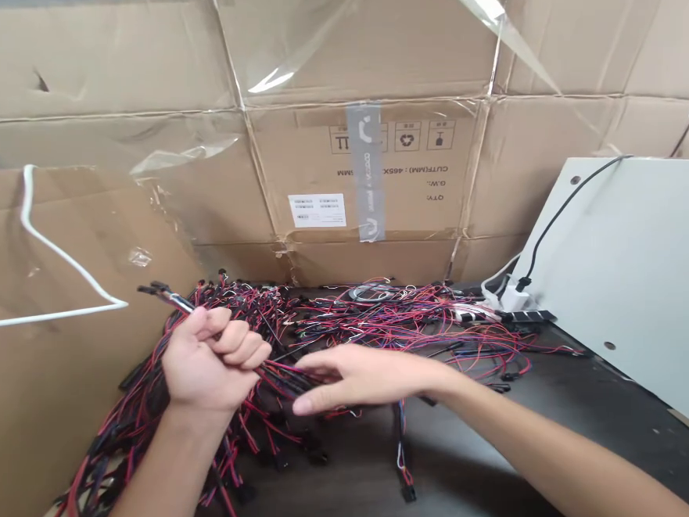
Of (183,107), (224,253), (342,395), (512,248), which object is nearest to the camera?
(342,395)

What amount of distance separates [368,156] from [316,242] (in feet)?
0.747

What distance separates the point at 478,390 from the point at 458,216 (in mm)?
373

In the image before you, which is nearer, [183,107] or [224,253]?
[183,107]

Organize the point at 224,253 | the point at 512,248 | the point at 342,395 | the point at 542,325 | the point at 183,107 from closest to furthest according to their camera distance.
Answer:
1. the point at 342,395
2. the point at 183,107
3. the point at 542,325
4. the point at 512,248
5. the point at 224,253

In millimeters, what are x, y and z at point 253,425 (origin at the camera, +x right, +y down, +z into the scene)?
(-112, 276, 304)

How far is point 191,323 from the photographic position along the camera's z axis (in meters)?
0.221

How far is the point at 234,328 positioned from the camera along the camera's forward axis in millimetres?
232

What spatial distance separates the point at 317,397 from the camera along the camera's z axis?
0.204 m

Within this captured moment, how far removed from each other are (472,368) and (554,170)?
0.465 metres

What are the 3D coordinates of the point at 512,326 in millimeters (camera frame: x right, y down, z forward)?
(311, 166, 431)

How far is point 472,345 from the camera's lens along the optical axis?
15.69 inches

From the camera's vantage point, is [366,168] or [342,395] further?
[366,168]

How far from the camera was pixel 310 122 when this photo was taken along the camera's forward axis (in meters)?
0.381

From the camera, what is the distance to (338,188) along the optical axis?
1.446ft

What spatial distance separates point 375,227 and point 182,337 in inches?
14.49

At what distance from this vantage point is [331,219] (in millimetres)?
469

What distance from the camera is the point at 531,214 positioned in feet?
1.505

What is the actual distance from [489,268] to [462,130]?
1.183 feet

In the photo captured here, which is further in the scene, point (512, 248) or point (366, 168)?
point (512, 248)

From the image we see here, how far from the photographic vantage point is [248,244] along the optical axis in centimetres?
54.4

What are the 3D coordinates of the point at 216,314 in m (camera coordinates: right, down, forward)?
(-0.120, 0.070, 0.237)

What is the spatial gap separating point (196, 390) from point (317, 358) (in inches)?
3.96
